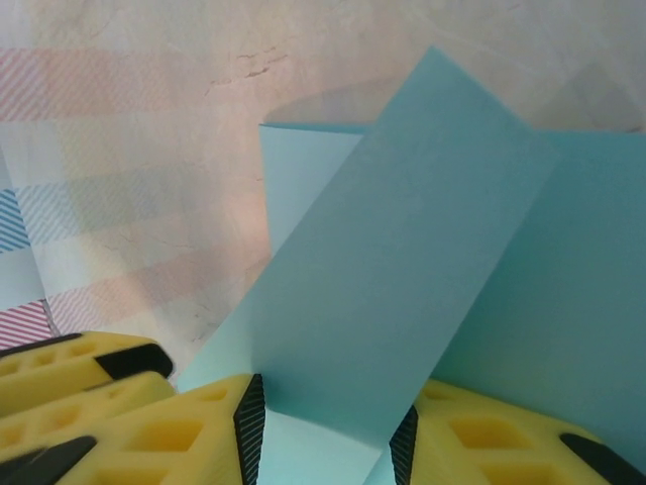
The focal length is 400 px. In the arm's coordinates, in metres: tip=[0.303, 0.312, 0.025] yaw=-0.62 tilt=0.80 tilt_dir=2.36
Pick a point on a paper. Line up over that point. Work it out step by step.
Paper: at (575, 323)
Spot straight below the gripper: (324, 393)
Error right in the picture ≈ 0.042 m
Error up in the picture ≈ 0.030 m
Picture right, in the arm's axes = (cos(yaw), sin(yaw)) = (cos(-0.62), sin(-0.62)) = (0.814, -0.581)
Picture up, in the arm's axes = (-sin(yaw), cos(yaw)) = (0.581, 0.814)
Move = error right × picture right + error up × picture up = 0.042 × (0.814, -0.581) + 0.030 × (0.581, 0.814) = (0.052, 0.000) m
Goal = tip + move = (0.303, 0.312) + (0.052, 0.000) = (0.355, 0.312) m
Distance to move = √(0.052² + 0.000²) = 0.052 m
Lined up already (within 0.02 m)? 0.052 ≥ 0.02, so no
